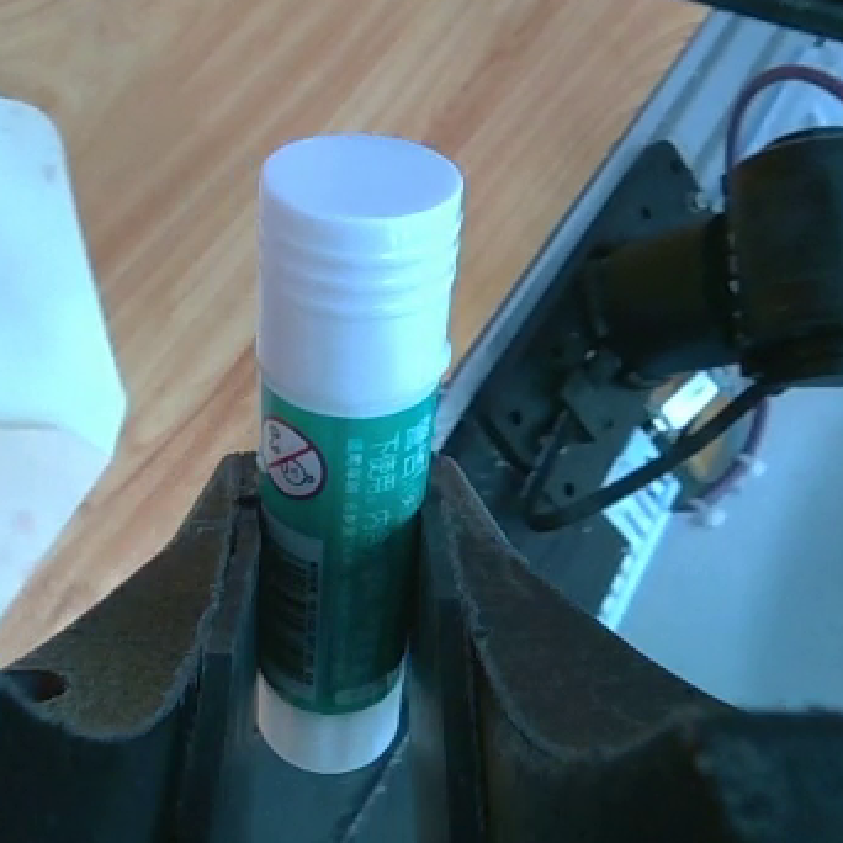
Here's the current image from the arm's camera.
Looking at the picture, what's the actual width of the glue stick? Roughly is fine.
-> 18 mm.
